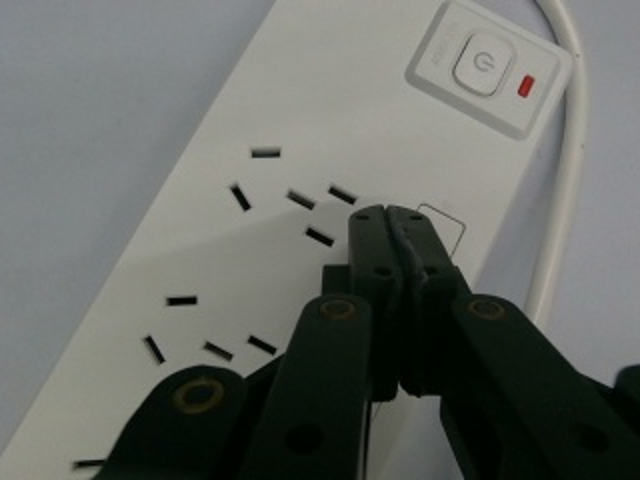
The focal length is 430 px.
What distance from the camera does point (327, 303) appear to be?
0.074 m

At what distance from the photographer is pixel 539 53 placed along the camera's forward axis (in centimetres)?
11.8

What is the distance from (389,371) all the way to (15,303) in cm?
11.9

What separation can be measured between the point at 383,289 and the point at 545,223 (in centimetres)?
8.8

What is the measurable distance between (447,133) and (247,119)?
55 mm

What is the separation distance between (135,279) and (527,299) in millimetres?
107

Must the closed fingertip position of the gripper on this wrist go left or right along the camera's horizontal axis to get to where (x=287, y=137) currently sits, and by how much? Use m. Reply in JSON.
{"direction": "left", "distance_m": 0.028}

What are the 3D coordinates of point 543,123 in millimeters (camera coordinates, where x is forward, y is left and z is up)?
(117, -63, 33)

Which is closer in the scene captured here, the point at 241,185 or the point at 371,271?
the point at 371,271

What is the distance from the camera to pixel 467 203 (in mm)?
115

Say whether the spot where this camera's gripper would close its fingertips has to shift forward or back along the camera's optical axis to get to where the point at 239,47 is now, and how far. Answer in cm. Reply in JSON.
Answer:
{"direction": "forward", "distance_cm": 3.5}

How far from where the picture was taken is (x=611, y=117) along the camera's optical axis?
14.2cm

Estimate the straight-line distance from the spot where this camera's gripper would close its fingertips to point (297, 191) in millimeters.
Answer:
32

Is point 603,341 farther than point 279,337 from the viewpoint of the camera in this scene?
Yes

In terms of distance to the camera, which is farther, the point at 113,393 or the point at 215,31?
the point at 215,31

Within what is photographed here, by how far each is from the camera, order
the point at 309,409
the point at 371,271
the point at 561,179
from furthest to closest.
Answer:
the point at 561,179
the point at 371,271
the point at 309,409

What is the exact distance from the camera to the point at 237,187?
117mm

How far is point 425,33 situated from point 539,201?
6.5 centimetres

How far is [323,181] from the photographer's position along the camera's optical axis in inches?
4.56

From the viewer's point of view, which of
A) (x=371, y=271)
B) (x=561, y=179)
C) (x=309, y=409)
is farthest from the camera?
(x=561, y=179)

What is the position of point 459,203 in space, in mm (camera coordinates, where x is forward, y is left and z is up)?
(115, -38, 10)

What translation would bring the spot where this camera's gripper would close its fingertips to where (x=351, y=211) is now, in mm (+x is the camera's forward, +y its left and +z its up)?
(4, 11, 14)

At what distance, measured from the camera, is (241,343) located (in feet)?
0.363

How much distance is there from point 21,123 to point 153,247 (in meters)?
0.071

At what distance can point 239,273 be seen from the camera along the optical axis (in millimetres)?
113

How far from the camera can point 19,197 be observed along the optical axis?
0.141 metres

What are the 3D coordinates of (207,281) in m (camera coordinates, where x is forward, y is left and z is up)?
(0.113, 0.028, -0.010)
